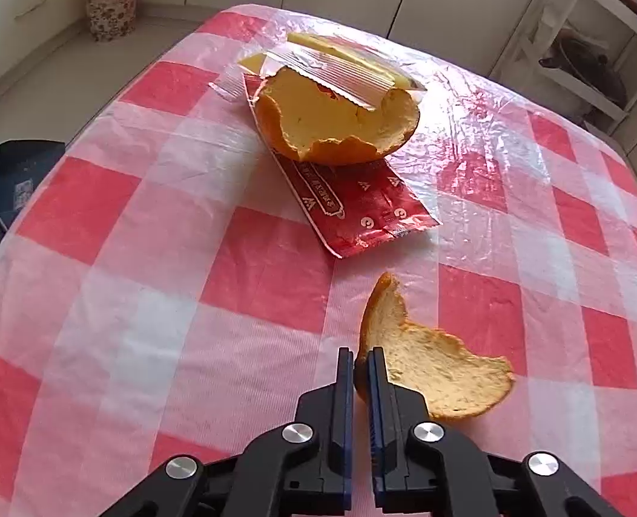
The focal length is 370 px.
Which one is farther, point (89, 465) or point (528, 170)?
point (528, 170)

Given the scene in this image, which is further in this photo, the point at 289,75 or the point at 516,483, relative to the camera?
the point at 289,75

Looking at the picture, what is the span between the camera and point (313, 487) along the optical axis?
0.066 metres

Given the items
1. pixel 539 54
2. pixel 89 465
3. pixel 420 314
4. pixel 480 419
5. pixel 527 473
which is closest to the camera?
pixel 527 473

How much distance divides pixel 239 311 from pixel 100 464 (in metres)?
0.088

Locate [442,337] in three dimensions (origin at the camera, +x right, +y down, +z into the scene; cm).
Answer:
(5.2, 3.3, 14.8)

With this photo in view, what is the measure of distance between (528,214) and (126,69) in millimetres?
1156

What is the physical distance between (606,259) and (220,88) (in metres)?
0.316

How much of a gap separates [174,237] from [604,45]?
1.321 meters

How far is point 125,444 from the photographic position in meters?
0.114

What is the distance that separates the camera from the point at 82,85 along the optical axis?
2.835ft

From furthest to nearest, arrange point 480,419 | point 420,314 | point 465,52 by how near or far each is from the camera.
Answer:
point 465,52, point 420,314, point 480,419

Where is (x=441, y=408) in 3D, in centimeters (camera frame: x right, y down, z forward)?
(4.5, 5.6, 12.5)

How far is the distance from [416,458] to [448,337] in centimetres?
8.4

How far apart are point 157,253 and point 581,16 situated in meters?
1.275

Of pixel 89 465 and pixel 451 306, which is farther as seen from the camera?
pixel 451 306

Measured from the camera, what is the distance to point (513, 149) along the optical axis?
0.275 m

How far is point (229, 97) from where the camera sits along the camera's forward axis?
0.232 meters

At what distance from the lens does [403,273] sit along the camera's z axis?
184 millimetres

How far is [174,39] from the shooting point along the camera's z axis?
1.054 meters

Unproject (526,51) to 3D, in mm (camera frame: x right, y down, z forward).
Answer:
(591, -616, 848)

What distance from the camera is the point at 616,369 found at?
175 millimetres

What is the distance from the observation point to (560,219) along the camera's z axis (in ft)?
0.788
